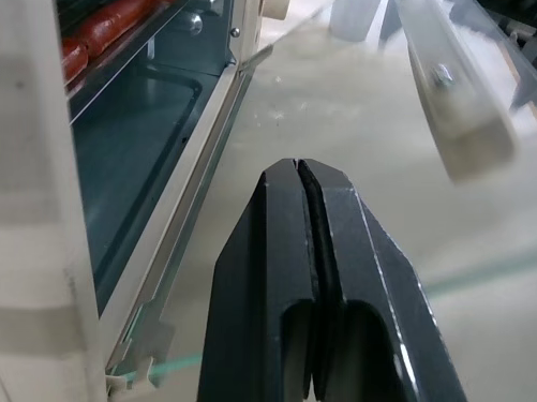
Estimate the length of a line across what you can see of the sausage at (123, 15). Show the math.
True size ≈ 1.7 cm
Endpoints: (113, 2), (132, 26)
Apparent size = √((132 - 113)² + (26 - 2)²) = 31 px
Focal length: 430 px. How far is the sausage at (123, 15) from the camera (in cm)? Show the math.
Distance from the camera = focal length · true size / apparent size = 430 · 1.7 / 31 = 23.6 cm
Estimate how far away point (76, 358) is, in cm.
10.4
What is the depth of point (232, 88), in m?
0.337
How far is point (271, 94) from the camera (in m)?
0.382
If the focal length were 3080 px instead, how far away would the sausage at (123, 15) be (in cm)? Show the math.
Distance from the camera = focal length · true size / apparent size = 3080 · 1.7 / 31 = 168.9 cm
